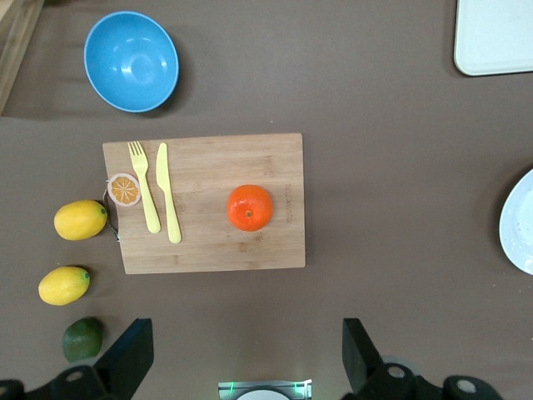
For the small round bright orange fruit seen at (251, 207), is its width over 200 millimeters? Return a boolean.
false
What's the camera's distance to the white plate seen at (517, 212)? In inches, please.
roughly 22.0 inches
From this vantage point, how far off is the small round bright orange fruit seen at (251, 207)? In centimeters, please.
roughly 49.7 centimeters
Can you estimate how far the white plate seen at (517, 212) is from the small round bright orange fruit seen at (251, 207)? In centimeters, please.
roughly 46.5 centimeters
